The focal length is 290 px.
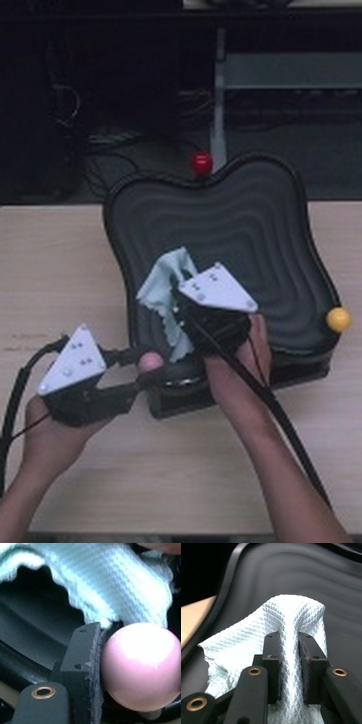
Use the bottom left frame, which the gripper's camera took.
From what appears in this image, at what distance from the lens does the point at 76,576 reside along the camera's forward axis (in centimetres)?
13.7

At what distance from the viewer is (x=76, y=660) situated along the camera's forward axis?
0.075 meters

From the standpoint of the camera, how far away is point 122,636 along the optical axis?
8.5cm

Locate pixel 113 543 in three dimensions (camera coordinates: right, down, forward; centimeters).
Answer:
(1.1, -4.1, 12.8)

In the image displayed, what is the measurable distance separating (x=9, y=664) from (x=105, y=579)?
2.30 inches

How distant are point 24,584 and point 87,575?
0.035 metres

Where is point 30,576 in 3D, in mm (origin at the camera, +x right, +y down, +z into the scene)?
(-31, -31, 155)

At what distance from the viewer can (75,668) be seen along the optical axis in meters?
0.073

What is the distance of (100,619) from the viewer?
0.135 m

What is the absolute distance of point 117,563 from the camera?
0.127 m

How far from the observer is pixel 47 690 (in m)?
0.069

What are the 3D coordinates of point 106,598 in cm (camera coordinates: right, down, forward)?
(0.8, -1.7, 13.5)

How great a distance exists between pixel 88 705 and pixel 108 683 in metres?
0.017

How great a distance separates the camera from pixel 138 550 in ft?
0.430

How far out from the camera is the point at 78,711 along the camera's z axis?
0.238 feet

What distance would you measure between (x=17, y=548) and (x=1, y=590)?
2.3 cm
